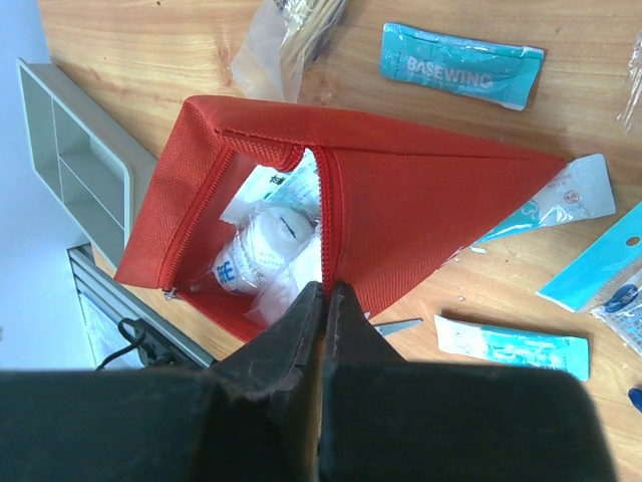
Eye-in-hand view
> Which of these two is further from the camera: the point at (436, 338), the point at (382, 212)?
The point at (436, 338).
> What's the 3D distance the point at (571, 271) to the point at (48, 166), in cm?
About 58.5 cm.
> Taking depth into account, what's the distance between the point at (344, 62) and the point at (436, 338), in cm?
About 16.2 cm.
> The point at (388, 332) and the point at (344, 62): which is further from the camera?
The point at (388, 332).
